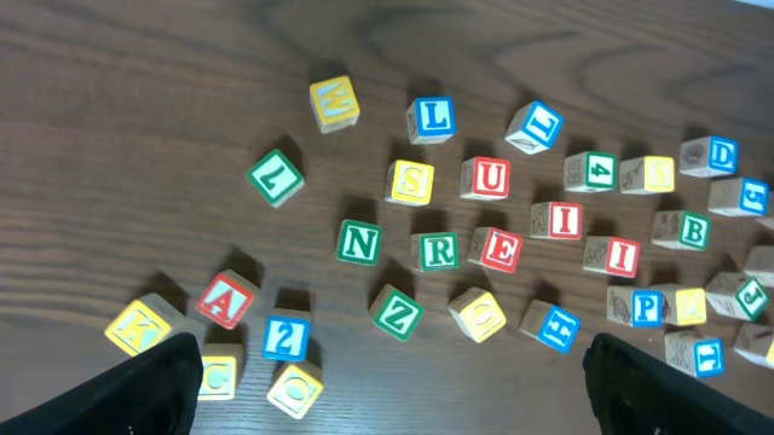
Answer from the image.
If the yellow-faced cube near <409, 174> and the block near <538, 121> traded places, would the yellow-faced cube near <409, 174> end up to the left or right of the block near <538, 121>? Right.
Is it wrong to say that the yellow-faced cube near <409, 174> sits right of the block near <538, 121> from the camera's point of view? Yes.
